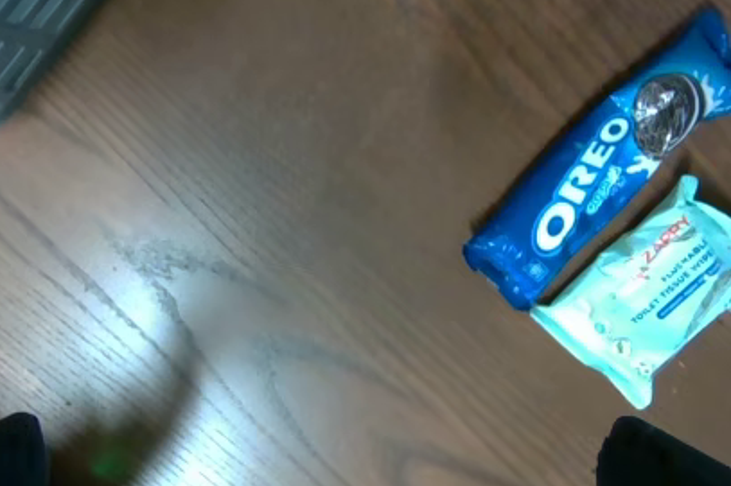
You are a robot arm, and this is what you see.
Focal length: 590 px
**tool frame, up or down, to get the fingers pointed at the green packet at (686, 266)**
down

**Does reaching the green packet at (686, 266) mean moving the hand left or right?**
right

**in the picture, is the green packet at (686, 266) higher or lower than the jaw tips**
higher

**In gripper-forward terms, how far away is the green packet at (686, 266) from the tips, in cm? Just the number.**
21.4

